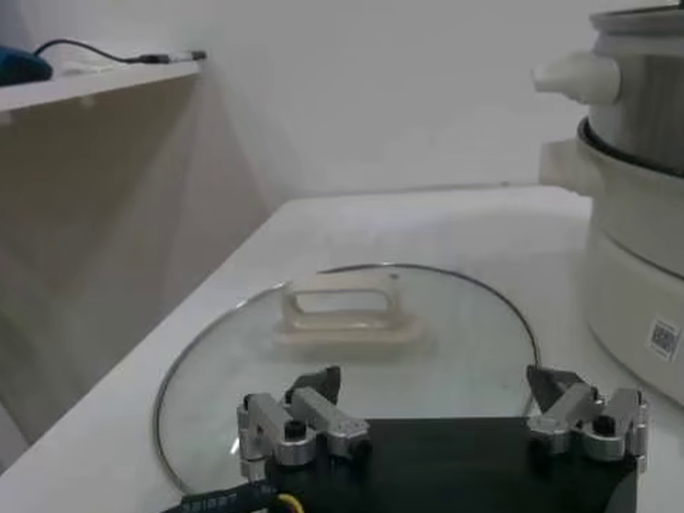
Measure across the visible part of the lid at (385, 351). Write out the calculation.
Real size ≈ 28.5 cm
Endpoints: (155, 409), (522, 318)
Apparent size = √((522 − 155)² + (409 − 318)²) = 378 px
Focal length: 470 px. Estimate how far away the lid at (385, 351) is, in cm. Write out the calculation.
Depth = focal length × real size ÷ apparent size = 470 × 28.5 ÷ 378 = 35.4 cm
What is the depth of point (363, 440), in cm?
15.5
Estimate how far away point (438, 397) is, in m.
0.313
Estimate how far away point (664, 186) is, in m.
0.233
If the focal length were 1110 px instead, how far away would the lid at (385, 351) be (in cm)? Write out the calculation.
Depth = focal length × real size ÷ apparent size = 1110 × 28.5 ÷ 378 = 83.7 cm
